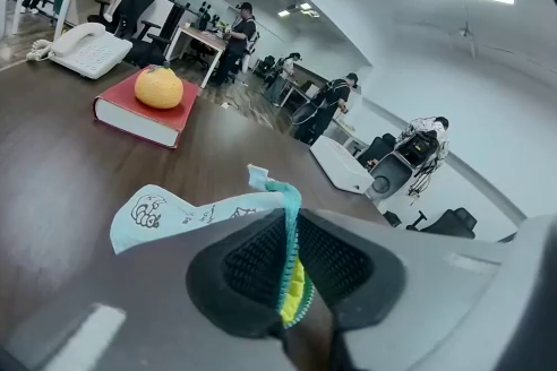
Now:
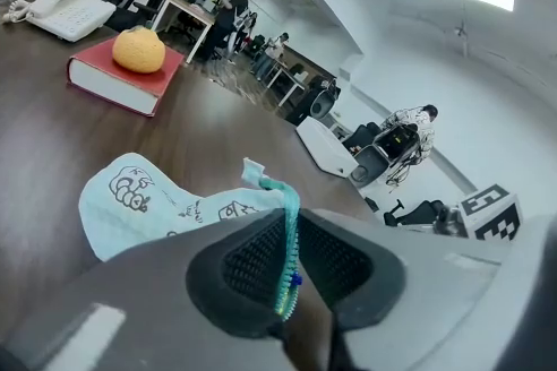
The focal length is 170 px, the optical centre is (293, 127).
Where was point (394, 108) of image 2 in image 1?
[409, 117]
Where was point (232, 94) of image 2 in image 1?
[247, 119]
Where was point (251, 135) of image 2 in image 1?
[267, 158]
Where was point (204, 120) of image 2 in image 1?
[221, 147]
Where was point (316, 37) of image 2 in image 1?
[324, 53]
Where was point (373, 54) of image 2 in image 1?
[381, 65]
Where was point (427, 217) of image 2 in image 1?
[451, 227]
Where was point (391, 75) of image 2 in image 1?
[402, 83]
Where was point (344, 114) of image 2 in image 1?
[358, 128]
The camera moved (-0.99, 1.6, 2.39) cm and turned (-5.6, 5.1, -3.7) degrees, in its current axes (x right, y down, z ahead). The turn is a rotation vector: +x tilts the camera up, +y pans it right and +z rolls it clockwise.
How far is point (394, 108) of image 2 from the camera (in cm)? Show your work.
Match in image 1: (409, 117)
Lens distortion: too large to triangulate
Depth by eye ≈ 269.4 cm
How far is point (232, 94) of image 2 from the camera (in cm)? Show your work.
Match in image 1: (247, 119)
Lens distortion: small
Without the rotation = (247, 119) rotated by (5.6, -5.1, 3.7) degrees = (231, 98)
Disparity in y = 98 − 94 = 4 px, too small to triangulate
Depth by eye ≈ 61.2 cm
